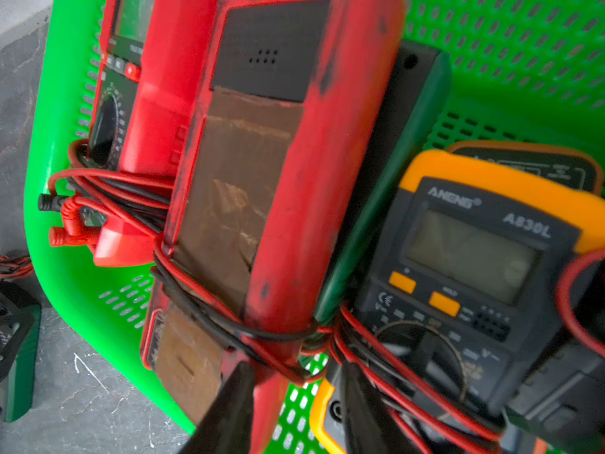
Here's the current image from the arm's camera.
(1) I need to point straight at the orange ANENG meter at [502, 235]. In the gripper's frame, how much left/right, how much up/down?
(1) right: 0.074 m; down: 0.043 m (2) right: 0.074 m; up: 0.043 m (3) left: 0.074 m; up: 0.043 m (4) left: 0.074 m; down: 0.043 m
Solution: 2
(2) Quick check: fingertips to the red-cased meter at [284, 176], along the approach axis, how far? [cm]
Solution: 2.3 cm
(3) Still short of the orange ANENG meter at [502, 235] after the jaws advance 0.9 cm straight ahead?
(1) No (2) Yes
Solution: 2
